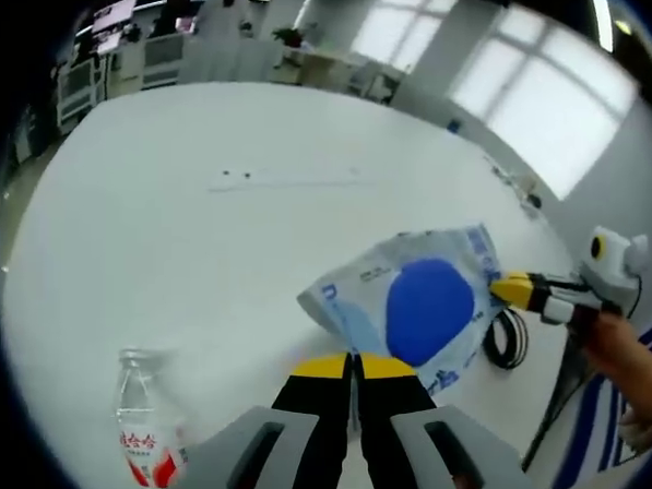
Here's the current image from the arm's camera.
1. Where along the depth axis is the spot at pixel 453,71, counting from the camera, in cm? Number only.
181
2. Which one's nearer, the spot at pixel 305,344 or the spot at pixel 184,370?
spot at pixel 184,370
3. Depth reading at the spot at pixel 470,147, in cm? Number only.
118
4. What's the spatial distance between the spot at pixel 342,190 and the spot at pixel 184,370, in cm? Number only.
33
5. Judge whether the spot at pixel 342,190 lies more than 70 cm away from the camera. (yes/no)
No.
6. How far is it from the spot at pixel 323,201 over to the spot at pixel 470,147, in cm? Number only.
136
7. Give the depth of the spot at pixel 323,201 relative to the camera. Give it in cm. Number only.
34
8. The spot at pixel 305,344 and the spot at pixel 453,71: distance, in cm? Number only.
302
